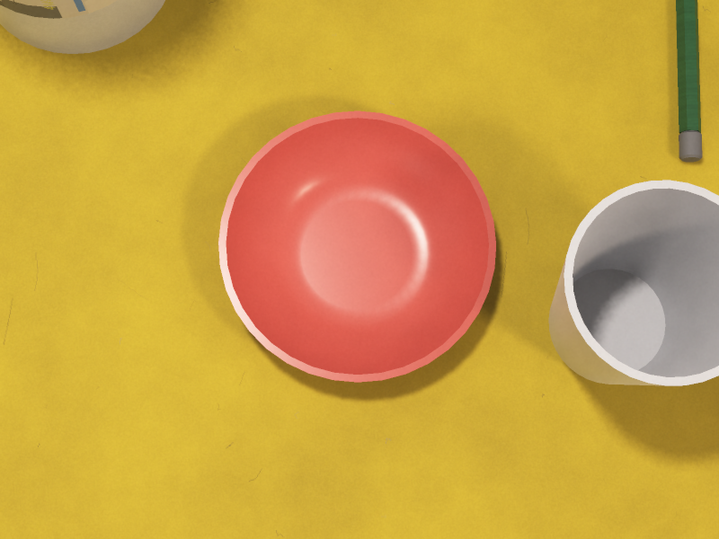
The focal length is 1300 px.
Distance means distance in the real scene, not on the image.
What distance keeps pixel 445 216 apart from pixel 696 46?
0.439ft

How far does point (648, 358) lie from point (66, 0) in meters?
0.276

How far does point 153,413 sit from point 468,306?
0.447 feet

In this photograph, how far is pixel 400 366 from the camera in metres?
0.515

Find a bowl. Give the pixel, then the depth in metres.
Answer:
(357, 246), 0.544 metres

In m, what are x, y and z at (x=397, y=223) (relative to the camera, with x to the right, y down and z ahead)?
(0.016, -0.020, 0.547)

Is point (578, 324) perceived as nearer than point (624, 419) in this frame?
Yes

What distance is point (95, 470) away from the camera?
527mm

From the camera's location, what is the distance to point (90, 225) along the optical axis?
0.547 meters

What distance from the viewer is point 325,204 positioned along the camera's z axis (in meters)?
0.548

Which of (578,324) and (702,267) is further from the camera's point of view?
(702,267)

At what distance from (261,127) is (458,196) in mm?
91

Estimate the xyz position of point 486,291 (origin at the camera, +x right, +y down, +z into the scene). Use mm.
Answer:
(51, 9, 521)

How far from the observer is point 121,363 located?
1.758ft

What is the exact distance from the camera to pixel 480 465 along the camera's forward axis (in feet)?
1.745

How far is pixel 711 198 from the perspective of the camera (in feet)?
1.506

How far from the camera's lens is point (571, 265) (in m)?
0.453

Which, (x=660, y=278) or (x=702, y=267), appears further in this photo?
(x=660, y=278)
